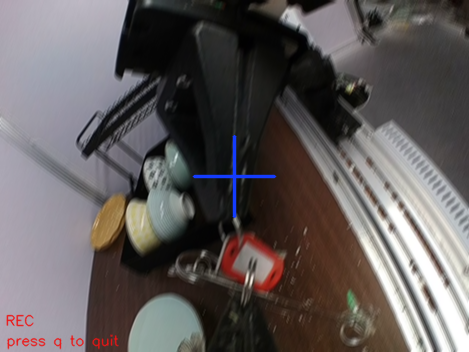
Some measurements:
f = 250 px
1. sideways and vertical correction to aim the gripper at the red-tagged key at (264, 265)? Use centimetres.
right: 0.9 cm, then up: 0.4 cm
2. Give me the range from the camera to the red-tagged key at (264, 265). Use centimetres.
around 11.3 cm
